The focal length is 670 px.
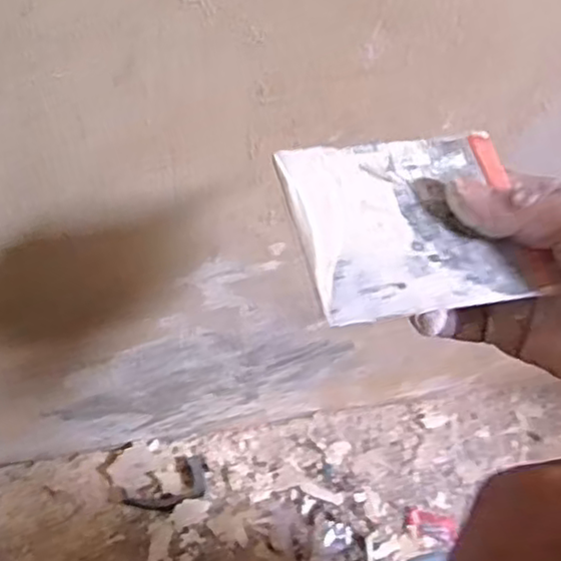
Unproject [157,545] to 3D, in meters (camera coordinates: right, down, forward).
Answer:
(-0.128, 0.273, 0.669)

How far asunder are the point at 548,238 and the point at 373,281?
7.0 centimetres

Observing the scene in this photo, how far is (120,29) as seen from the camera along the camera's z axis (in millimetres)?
299

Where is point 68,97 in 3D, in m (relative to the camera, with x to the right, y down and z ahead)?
(-0.107, -0.091, 0.322)

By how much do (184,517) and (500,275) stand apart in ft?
1.65

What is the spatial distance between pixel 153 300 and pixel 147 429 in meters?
0.26

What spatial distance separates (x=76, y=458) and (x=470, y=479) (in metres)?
0.42

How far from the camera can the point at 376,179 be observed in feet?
0.97

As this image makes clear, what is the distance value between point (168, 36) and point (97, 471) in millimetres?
525

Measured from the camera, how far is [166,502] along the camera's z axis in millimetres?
688

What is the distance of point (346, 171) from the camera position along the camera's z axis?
29.3 centimetres

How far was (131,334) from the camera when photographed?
1.699 feet

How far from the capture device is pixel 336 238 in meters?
0.28

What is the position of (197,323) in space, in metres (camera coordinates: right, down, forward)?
(-0.068, 0.034, 0.525)

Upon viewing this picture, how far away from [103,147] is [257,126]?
86mm

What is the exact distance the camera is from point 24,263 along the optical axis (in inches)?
16.27

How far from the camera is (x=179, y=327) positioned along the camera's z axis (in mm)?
517

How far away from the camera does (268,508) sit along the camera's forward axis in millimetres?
700
